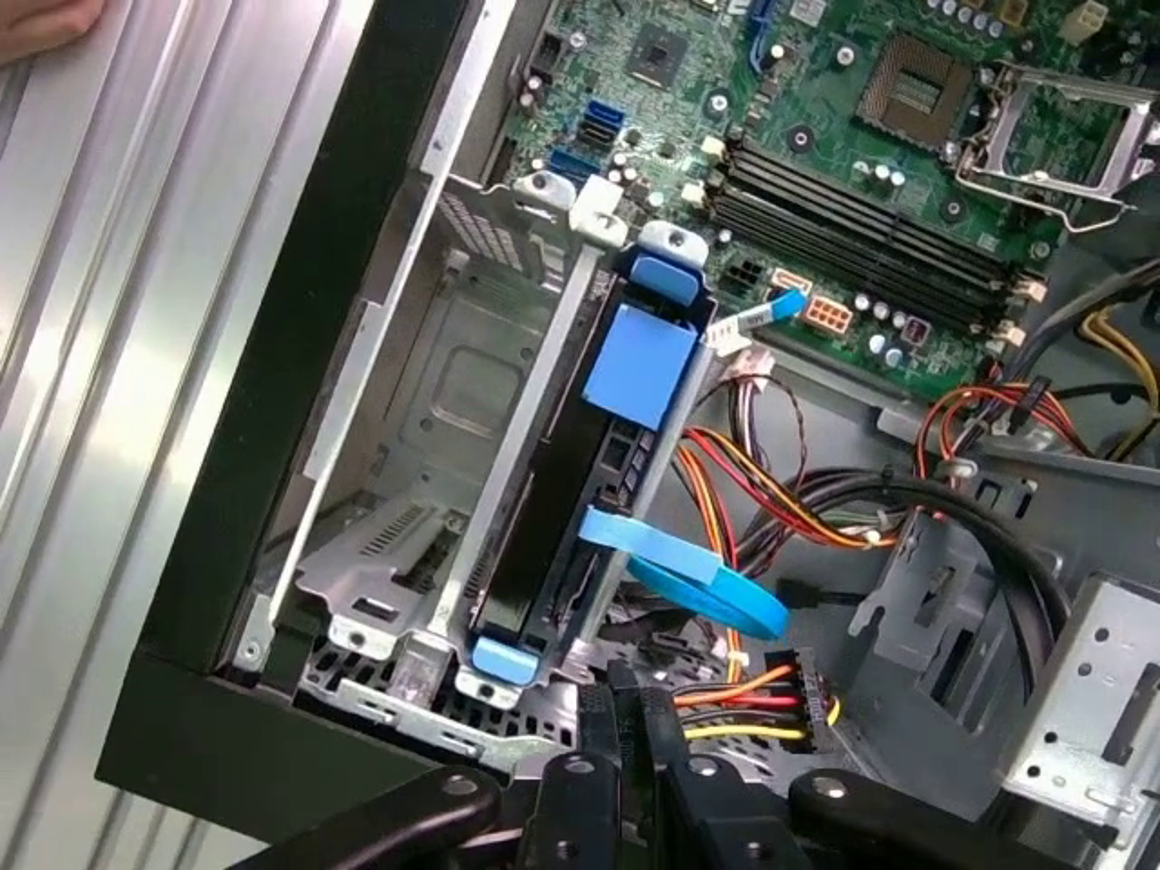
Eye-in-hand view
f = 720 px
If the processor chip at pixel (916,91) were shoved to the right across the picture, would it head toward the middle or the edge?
The edge
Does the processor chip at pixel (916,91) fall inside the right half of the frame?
Yes
